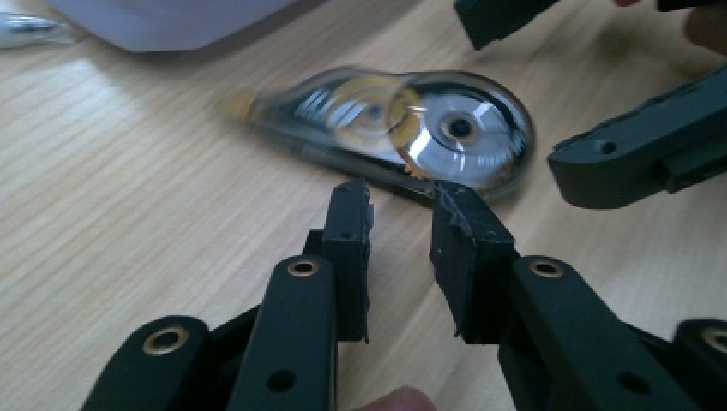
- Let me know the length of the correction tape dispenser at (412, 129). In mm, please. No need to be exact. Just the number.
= 88
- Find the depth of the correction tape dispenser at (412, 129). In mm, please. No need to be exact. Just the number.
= 116
